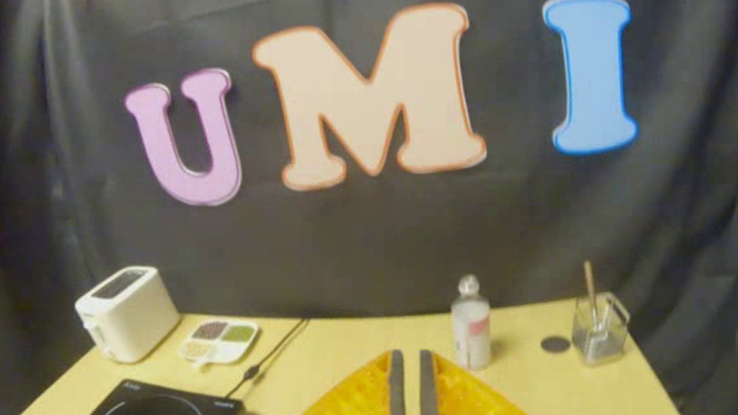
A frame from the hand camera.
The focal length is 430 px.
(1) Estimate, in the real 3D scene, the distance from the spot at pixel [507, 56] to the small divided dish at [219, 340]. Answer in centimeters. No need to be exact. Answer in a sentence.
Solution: The distance from the spot at pixel [507, 56] to the small divided dish at [219, 340] is 86 centimeters.
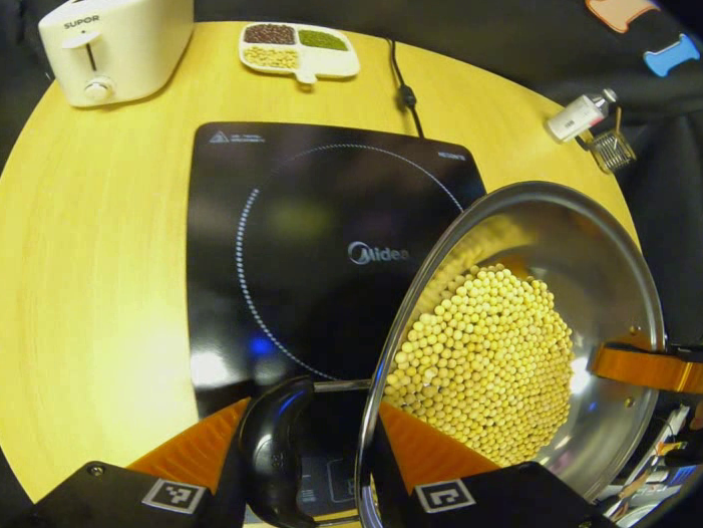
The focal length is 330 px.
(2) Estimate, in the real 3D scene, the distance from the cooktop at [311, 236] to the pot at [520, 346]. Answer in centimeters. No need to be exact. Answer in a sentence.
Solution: The distance from the cooktop at [311, 236] to the pot at [520, 346] is 17 centimeters.
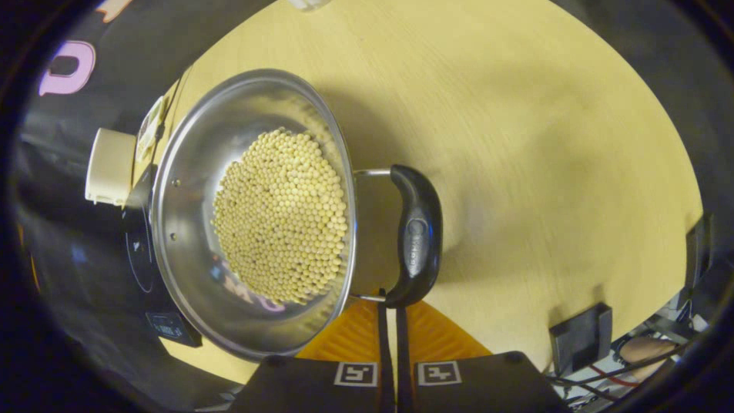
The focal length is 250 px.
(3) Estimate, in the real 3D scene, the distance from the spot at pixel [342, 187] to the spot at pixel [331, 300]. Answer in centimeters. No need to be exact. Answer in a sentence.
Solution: The distance from the spot at pixel [342, 187] to the spot at pixel [331, 300] is 12 centimeters.
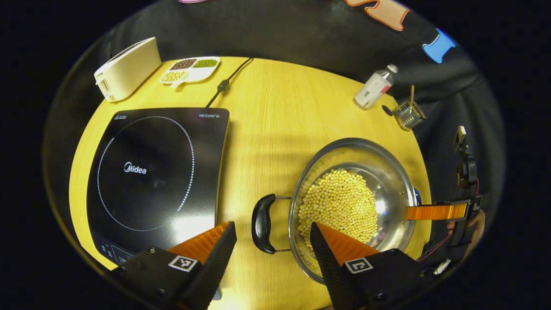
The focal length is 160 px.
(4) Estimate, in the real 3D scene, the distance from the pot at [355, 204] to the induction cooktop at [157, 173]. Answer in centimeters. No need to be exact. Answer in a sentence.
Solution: The distance from the pot at [355, 204] to the induction cooktop at [157, 173] is 33 centimeters.
